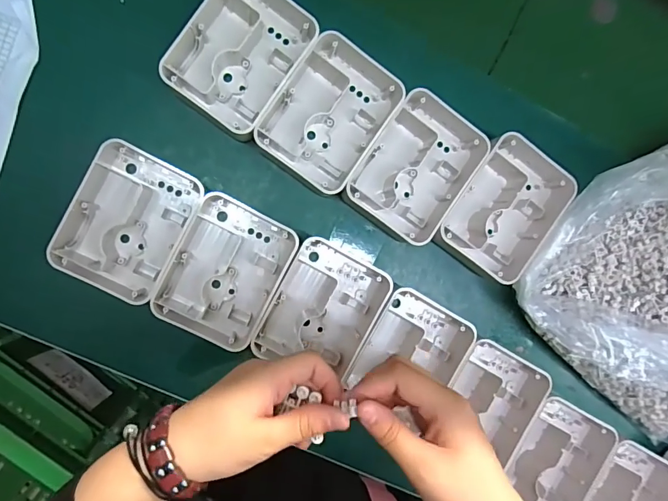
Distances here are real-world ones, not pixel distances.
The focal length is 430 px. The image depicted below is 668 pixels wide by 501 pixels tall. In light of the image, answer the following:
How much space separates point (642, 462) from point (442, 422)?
40.9 centimetres

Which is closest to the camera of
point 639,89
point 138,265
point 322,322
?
point 138,265

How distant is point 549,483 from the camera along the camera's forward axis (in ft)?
1.618

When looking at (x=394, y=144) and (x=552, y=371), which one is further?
(x=552, y=371)

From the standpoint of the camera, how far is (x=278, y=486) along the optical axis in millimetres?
382

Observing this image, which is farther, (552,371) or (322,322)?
(552,371)

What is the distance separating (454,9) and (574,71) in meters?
0.150

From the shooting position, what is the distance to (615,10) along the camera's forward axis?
1.574 ft

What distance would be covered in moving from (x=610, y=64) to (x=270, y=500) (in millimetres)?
568

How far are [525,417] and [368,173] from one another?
0.300 metres

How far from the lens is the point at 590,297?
0.452m

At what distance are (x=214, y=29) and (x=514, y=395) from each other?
484mm

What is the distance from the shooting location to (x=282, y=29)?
420 millimetres

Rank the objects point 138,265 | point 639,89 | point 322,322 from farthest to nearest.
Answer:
point 639,89
point 322,322
point 138,265

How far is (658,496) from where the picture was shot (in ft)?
1.595

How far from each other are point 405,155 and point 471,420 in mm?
280

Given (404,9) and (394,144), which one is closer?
(394,144)

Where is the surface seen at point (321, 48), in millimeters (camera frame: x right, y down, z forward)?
(-12, -196, 418)

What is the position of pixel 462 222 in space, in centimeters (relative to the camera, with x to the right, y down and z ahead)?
(13.4, -2.9, 45.6)

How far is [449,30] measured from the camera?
0.489 m

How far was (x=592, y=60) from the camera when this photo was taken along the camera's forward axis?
1.602 feet

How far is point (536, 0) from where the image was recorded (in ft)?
1.538

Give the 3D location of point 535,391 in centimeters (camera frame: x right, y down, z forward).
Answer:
(20.9, 14.7, 45.6)
